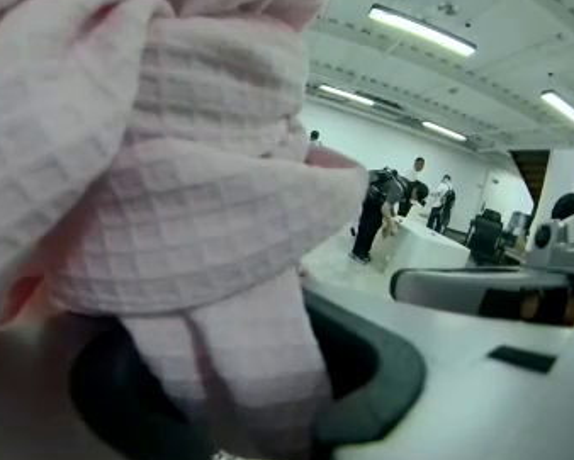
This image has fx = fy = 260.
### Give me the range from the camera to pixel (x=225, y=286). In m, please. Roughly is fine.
0.07 metres

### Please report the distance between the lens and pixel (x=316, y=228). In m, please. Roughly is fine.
0.08 metres

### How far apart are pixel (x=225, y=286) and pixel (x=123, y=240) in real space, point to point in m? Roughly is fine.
0.03 metres

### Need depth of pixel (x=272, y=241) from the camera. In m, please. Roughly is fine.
0.07 metres

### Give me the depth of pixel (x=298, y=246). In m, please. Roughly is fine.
0.08 metres

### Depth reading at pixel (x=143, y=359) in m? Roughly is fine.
0.07 metres

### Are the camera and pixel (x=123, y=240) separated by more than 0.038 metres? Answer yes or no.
yes

